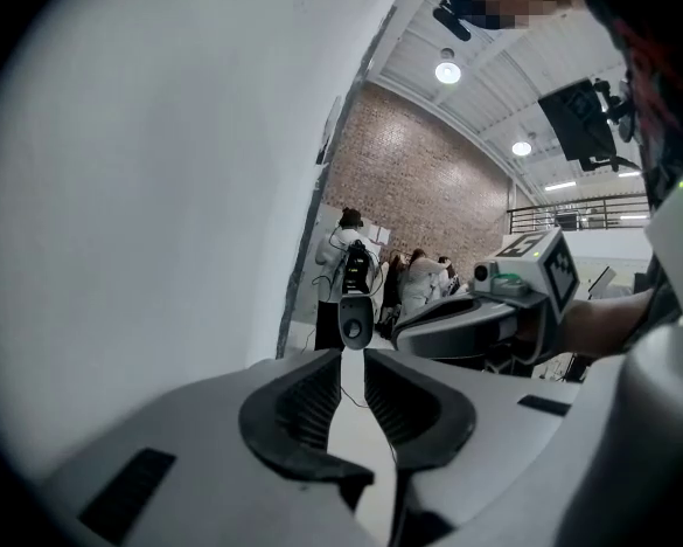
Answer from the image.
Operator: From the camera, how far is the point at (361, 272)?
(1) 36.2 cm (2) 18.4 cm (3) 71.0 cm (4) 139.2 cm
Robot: 4
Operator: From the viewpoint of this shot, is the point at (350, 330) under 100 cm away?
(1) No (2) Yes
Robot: 1
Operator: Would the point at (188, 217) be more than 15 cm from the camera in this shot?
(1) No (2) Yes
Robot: 1
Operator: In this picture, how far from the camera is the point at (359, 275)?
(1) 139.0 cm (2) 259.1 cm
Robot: 1
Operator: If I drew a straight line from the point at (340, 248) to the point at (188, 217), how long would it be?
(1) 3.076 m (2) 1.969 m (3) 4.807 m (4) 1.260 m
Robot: 4
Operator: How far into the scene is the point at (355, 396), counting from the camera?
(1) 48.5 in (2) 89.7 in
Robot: 1
